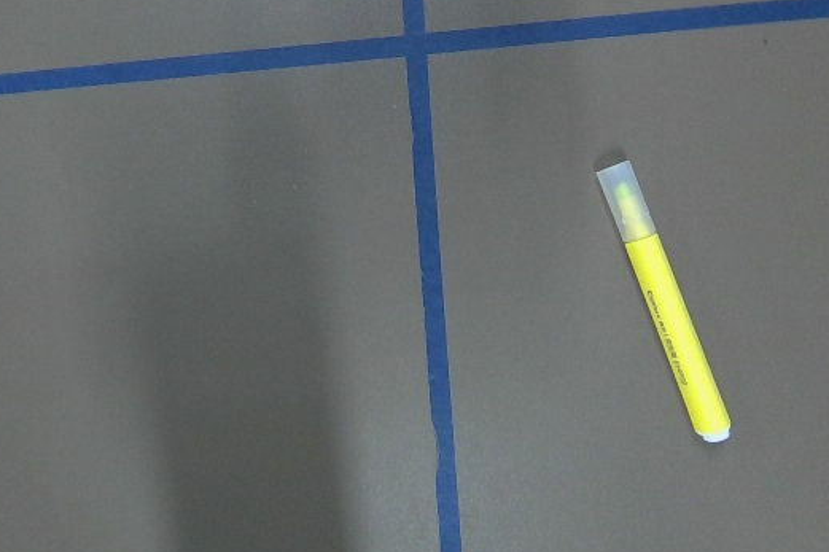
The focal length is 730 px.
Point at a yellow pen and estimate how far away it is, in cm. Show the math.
Location: (665, 303)
Endpoints: (612, 165), (718, 440)
Size in the image = sqrt((718 - 612)^2 + (440 - 165)^2) = 295 px
Real size ≈ 13.4 cm
Depth = focal length * real size / size in the image = 730 * 13.4 / 295 = 33.2 cm
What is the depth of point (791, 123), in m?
0.339
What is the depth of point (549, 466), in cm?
35.0
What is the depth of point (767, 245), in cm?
34.1
